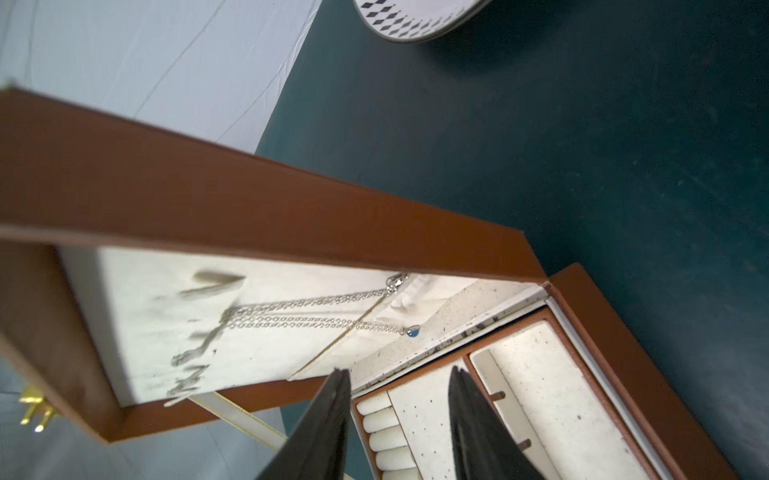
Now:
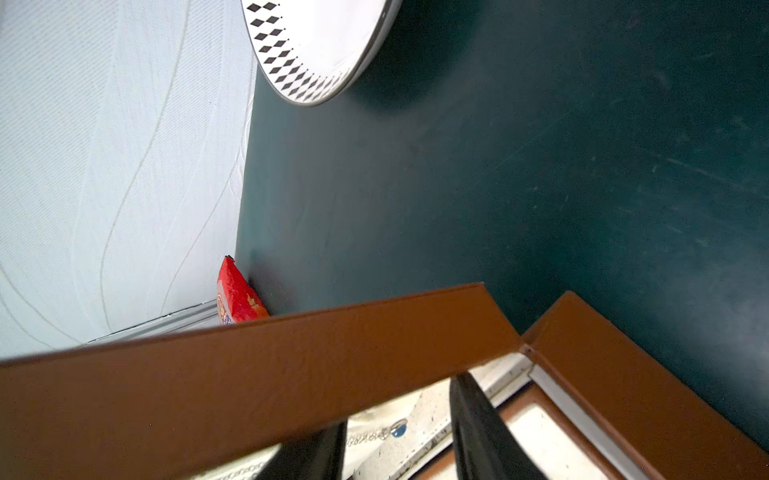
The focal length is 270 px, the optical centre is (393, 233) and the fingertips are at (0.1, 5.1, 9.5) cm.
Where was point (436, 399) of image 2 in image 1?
[452, 315]
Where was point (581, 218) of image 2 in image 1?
[606, 207]
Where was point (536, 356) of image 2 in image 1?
[551, 290]
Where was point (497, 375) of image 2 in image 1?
[515, 300]
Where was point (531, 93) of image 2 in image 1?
[601, 93]
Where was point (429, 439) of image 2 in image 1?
[434, 345]
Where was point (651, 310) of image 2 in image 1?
[637, 290]
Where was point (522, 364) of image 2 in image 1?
[539, 294]
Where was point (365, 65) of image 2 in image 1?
[464, 21]
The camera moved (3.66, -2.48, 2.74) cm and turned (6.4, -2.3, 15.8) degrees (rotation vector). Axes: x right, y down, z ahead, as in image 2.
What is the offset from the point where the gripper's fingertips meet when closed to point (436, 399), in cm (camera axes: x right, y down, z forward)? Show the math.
Same point in image 1: (452, 315)
Lens distortion: small
Without the rotation = (452, 315) rotated by (-6.4, 2.3, -15.8) degrees = (491, 328)
Parallax in y = 328 - 399 = -71 px
Pixels from centre = 328 - 233 = 95 px
Depth = (focal length * move down - pixels from centre * move ahead) / parallax = (270 * (-2.48) - 95 * 2.74) / (-71) = (-669.6 - 260.3) / (-71) = -929.9 / (-71) = 13.1 cm
Right of the camera: about 2.1 cm
Down from the camera: about 7.5 cm
Offset = (right, down, depth) - fingertips = (2.1, 7.5, 13.1) - (0.1, 5.1, 9.5) = (2.0, 2.4, 3.6) cm
Between the fingers? no
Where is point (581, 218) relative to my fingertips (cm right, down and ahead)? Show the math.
Same point in image 1: (606, 207)
Lens distortion: small
Without the rotation = (606, 207) rotated by (-6.4, 2.3, -15.8) degrees = (609, 177)
Parallax in y = 177 - 218 = -41 px
Pixels from centre = 177 - 233 = -56 px
Depth = (focal length * move down - pixels from centre * move ahead) / parallax = (270 * (-2.48) - (-56) * 2.74) / (-41) = (-669.6 - (-153.44)) / (-41) = -516.16 / (-41) = 12.6 cm
Right of the camera = (x - centre x) * depth / focal length = (581 - 393) * 12.6 / 270 = 8.8 cm
Down from the camera = (y - centre y) * depth / focal length = (218 - 233) * 12.6 / 270 = -0.7 cm
Offset = (right, down, depth) - fingertips = (8.8, -0.7, 12.6) - (0.1, 5.1, 9.5) = (8.7, -5.8, 3.1) cm
Between the fingers? no
